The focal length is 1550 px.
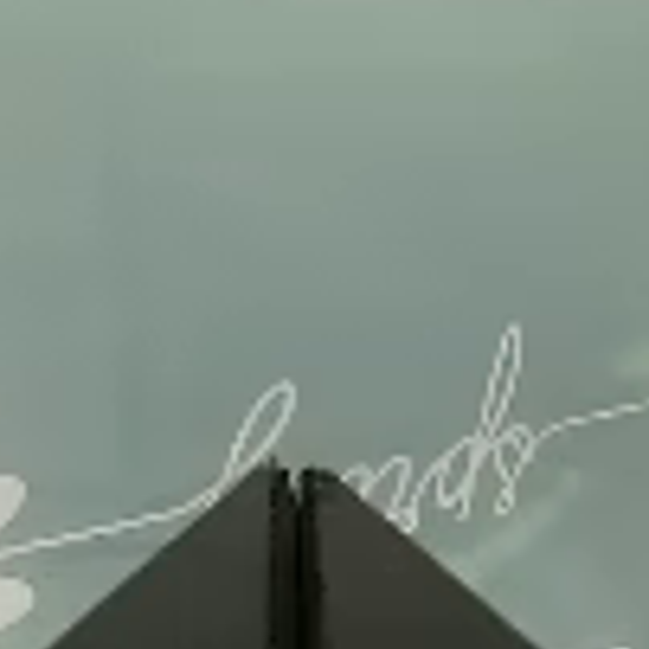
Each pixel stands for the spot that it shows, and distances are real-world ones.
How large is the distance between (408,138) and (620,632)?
142mm

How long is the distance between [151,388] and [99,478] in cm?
2.0

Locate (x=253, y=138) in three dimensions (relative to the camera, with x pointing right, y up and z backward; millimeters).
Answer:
(-14, 37, -309)

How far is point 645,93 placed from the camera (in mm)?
369

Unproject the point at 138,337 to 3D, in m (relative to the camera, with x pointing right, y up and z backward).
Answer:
(-0.036, -0.002, -0.300)

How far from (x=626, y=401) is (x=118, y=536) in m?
0.139

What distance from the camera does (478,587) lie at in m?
0.358

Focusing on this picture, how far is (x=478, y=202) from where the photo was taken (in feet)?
1.129

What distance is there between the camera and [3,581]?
11.40 inches

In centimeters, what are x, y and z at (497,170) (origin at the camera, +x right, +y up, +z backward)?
(3.9, 3.5, -34.6)

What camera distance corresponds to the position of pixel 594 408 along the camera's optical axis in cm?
37.3

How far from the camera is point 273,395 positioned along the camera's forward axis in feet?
1.048

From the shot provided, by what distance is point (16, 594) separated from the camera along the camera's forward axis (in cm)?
29.1

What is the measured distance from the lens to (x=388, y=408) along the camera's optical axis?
0.337 m

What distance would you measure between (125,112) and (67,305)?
3.8 cm

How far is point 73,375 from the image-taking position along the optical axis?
29.3 cm

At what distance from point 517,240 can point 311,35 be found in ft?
0.238

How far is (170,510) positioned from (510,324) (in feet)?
0.309
